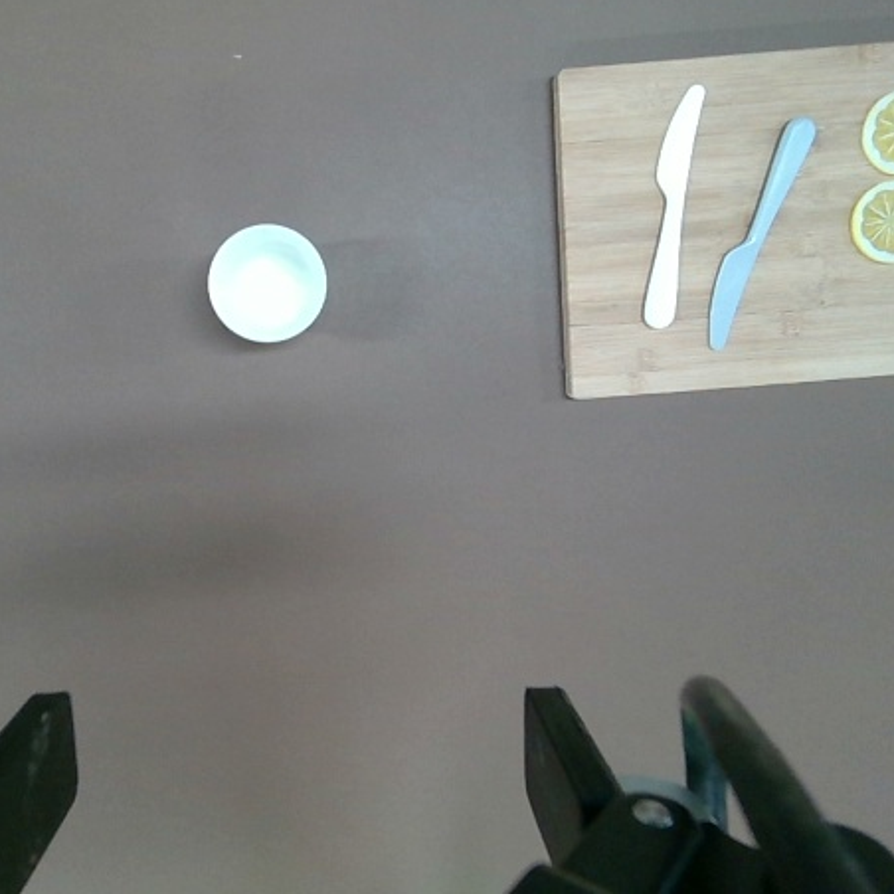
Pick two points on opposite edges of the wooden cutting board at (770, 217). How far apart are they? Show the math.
True span ≈ 23.8 cm
Opposite edges: (758, 55), (784, 382)
Span in pixels = sqrt((784 - 758)^2 + (382 - 55)^2) = 328 px
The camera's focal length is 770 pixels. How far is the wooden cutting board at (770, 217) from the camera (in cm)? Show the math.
Distance from the camera = focal length * true span / span in pixels = 770 * 23.8 / 328 = 55.9 cm
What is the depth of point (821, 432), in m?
0.591
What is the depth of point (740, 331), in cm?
56.9
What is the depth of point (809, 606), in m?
0.611
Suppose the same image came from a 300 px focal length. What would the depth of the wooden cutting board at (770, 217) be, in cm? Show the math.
Distance from the camera = focal length * true span / span in pixels = 300 * 23.8 / 328 = 21.8 cm
